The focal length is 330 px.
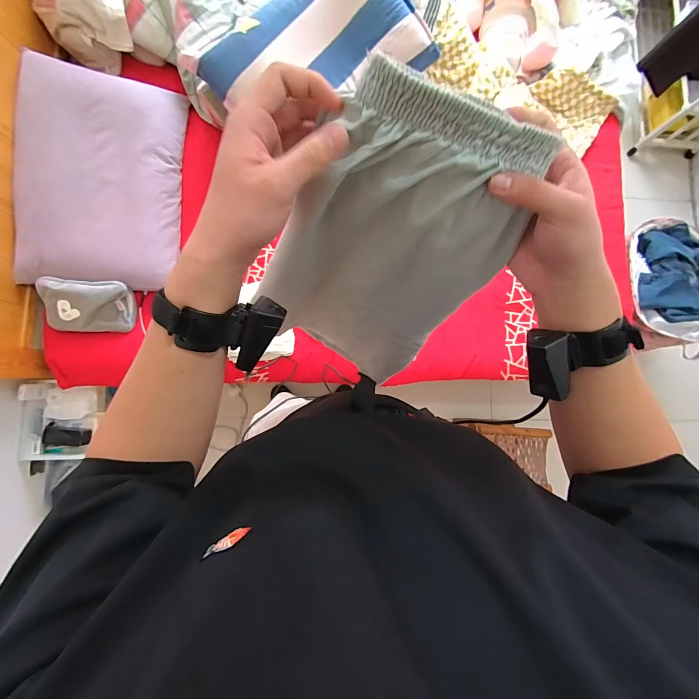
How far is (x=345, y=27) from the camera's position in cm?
113.0

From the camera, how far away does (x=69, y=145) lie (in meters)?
1.007

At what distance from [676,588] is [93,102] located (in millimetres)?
1604

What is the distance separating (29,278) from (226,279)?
116.6cm

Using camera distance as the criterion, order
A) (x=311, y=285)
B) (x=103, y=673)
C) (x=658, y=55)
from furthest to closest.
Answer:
(x=658, y=55)
(x=311, y=285)
(x=103, y=673)

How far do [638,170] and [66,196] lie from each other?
2949mm

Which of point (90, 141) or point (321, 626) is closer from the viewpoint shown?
point (321, 626)

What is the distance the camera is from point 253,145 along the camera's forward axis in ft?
0.749

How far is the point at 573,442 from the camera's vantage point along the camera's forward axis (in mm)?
354

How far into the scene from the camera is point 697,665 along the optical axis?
16.1cm

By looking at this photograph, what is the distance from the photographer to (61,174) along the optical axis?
100.4 cm

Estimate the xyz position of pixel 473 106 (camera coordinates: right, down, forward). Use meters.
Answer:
(0.082, -0.162, 0.221)

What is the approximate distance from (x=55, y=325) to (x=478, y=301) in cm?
136.8

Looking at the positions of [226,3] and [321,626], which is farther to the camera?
[226,3]

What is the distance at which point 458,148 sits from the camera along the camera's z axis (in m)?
0.242

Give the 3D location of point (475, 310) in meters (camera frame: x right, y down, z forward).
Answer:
(0.442, -0.136, 1.168)

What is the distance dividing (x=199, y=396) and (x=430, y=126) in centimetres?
29.5

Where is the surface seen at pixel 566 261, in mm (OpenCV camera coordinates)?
(177, -72, 271)

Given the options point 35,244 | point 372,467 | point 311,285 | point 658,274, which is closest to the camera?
point 372,467

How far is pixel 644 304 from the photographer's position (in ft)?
4.484

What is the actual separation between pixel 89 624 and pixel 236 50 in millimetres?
1330

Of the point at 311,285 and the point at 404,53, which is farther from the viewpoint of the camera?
the point at 404,53

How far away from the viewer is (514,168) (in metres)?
0.252
